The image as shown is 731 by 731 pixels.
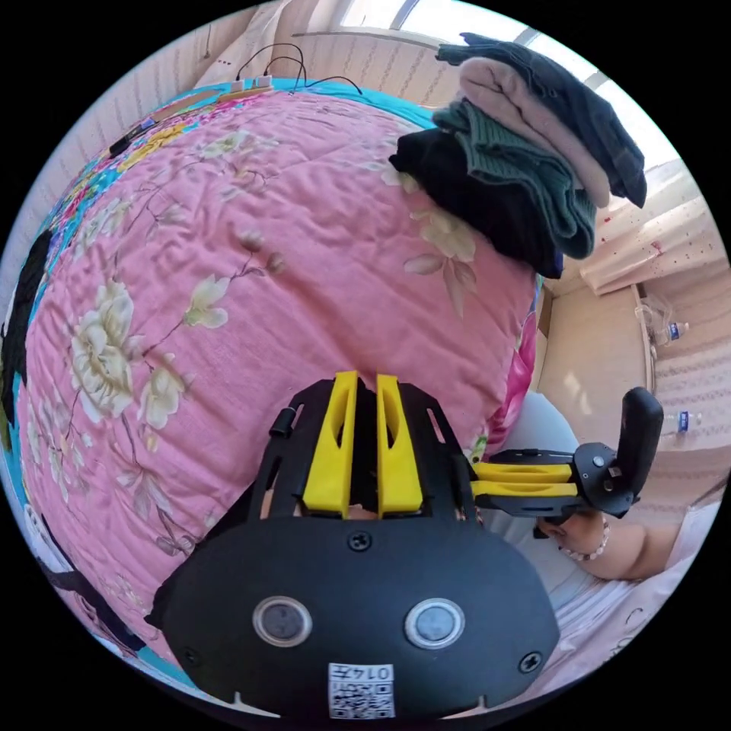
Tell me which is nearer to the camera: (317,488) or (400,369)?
(317,488)

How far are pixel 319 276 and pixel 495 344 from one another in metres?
0.190

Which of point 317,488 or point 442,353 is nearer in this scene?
point 317,488

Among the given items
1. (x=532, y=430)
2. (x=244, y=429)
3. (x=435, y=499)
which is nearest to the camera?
(x=435, y=499)

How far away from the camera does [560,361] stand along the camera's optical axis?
85.6 centimetres

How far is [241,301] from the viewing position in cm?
14.8

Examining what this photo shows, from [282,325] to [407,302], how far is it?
0.108 m

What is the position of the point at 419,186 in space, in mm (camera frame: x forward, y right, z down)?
(219, 68, -251)

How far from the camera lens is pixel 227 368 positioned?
0.140 m

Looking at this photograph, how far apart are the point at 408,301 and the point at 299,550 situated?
0.186m

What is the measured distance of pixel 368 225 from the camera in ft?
0.619

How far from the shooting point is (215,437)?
13.4 cm

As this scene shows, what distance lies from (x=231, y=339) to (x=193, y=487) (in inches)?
5.02

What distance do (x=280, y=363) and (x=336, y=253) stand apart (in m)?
0.108

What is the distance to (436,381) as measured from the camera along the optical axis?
0.584ft

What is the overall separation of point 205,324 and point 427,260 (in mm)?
214

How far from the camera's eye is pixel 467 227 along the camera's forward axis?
0.223 metres

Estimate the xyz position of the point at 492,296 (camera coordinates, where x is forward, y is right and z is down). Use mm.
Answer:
(217, 142, -88)

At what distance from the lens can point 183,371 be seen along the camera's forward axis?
0.131 m

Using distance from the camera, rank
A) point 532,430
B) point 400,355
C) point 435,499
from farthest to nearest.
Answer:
1. point 532,430
2. point 400,355
3. point 435,499

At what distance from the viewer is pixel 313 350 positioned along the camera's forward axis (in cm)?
15.9

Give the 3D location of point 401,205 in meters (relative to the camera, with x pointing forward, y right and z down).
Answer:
(0.205, 0.037, -0.195)
